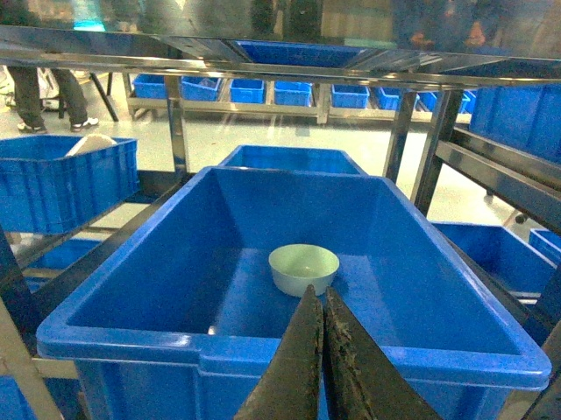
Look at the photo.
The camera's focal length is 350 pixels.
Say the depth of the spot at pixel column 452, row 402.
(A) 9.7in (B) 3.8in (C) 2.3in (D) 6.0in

(A) 9.7in

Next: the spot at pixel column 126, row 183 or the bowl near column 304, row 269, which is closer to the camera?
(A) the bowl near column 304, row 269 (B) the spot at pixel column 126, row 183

(A) the bowl near column 304, row 269

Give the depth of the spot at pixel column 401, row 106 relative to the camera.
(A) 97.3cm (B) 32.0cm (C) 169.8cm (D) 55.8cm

(A) 97.3cm

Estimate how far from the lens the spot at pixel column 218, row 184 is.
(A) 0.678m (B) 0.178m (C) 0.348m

(A) 0.678m

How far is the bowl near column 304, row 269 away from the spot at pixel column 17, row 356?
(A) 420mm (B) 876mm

(A) 420mm

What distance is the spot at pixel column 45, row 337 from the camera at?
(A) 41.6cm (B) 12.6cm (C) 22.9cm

(C) 22.9cm

